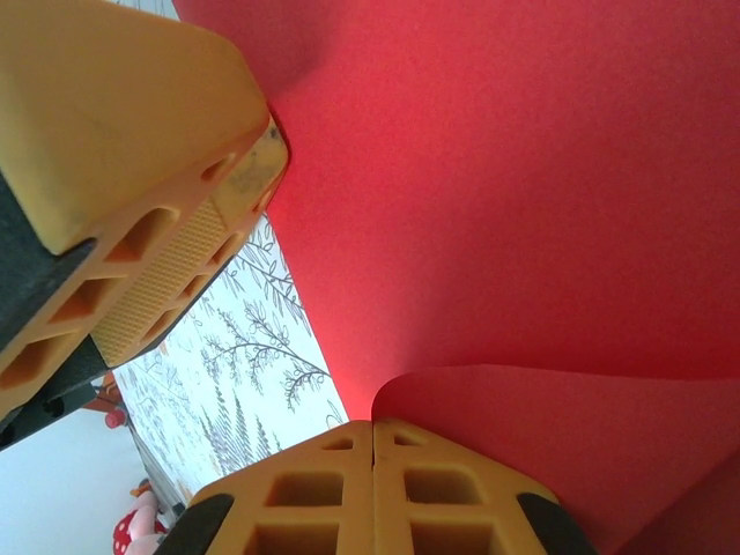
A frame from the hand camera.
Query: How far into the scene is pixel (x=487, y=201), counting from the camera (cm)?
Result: 6.4 centimeters.
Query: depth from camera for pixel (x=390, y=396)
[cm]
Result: 9.3 centimeters.
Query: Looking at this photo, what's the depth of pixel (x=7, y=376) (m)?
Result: 0.064 meters.
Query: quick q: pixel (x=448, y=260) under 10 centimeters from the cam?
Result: Yep.
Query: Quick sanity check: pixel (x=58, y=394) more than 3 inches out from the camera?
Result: Yep.
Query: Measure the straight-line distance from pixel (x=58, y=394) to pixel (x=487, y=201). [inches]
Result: 3.9 inches.
